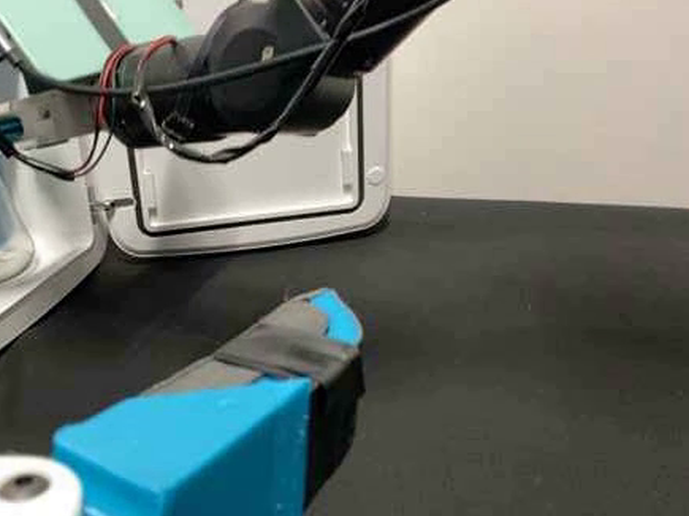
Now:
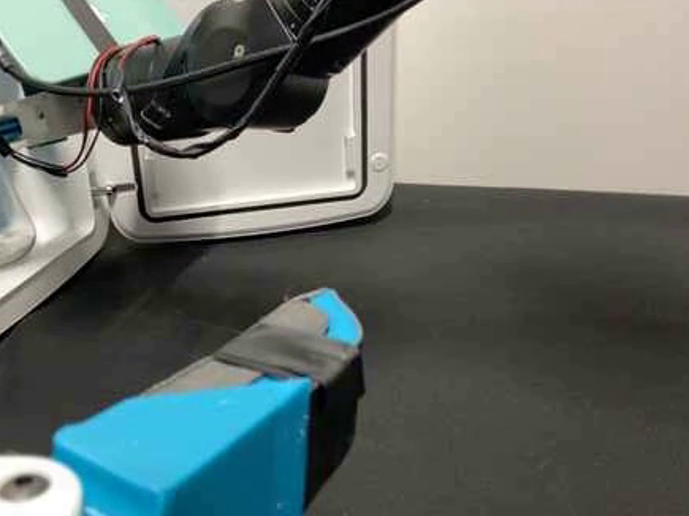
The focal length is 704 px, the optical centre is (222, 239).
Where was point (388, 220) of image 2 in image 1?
[385, 233]
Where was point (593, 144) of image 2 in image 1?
[589, 157]
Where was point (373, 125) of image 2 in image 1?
[370, 139]
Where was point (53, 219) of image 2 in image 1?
[51, 234]
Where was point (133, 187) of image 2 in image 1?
[132, 202]
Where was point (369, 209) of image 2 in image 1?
[367, 222]
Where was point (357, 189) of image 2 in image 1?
[354, 202]
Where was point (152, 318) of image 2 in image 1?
[151, 333]
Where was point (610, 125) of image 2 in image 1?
[606, 138]
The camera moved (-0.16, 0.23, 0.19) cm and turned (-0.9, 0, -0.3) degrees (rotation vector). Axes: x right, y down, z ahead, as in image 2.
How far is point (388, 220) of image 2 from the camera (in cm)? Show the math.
Match in image 1: (385, 233)
Lens distortion: small
Corrected for the turn = (385, 233) rotated by (0.9, 0, 0.3) degrees = (385, 223)
Parallax in x = 385 - 388 = -3 px, too small to triangulate
Depth ≈ 65.5 cm
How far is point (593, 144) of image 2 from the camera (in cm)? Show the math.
Match in image 1: (589, 157)
Lens distortion: too large to triangulate
Depth ≈ 69.7 cm
